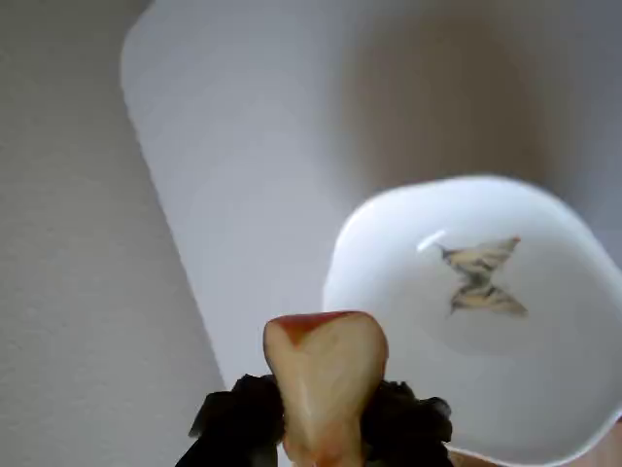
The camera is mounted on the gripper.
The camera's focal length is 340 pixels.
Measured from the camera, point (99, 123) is 31.8 cm away.
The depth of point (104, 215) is 30.7 cm.
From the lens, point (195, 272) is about 34.9 cm away.
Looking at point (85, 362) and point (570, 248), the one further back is point (85, 362).
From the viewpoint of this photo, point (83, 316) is 27.9 cm away.
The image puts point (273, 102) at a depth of 23.6 cm.
